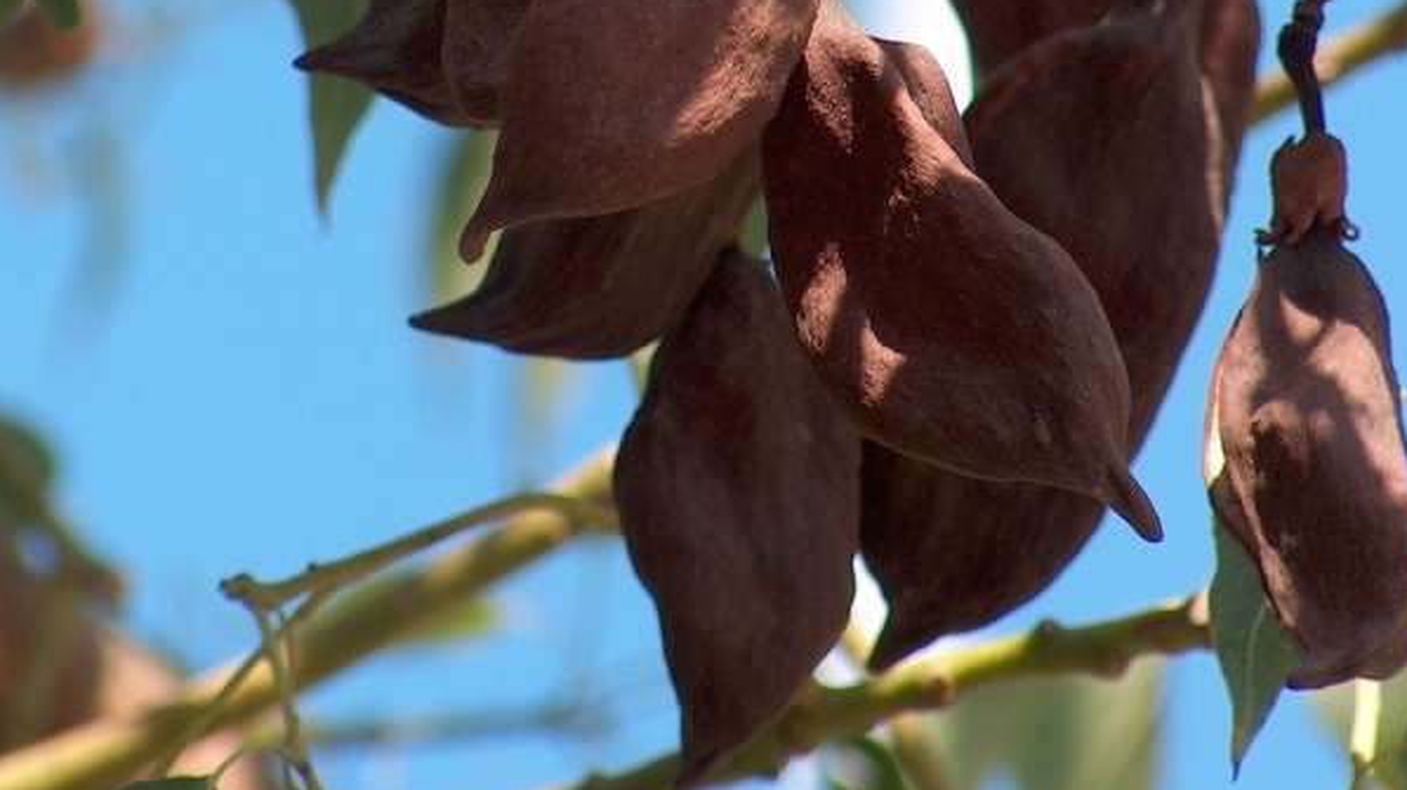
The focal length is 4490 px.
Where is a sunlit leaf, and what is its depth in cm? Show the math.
Pixel: (1245, 640)
Edge pixels: (1217, 519), (1240, 762)
Apparent size = √((1240 − 1217)² + (762 − 519)²) = 244 px
Real size ≈ 3.1 cm
Depth = focal length × real size ÷ apparent size = 4490 × 3.1 ÷ 244 = 57.0 cm
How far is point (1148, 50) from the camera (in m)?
0.538
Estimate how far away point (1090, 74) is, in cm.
53.4
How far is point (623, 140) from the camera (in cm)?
44.2
